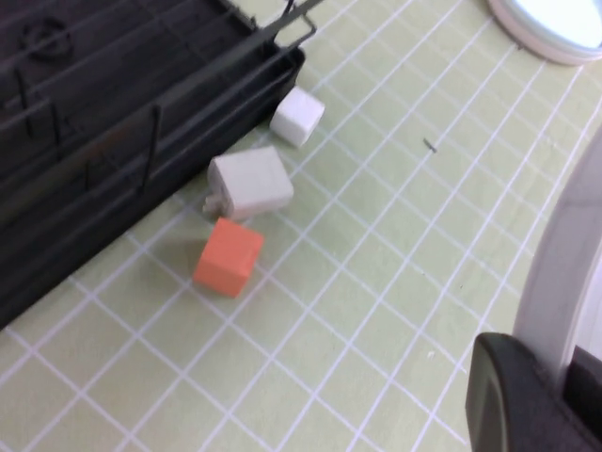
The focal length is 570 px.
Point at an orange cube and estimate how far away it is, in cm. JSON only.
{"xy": [229, 257], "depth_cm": 39.2}
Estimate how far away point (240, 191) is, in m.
0.429
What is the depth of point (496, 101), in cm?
62.2
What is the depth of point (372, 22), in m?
0.618
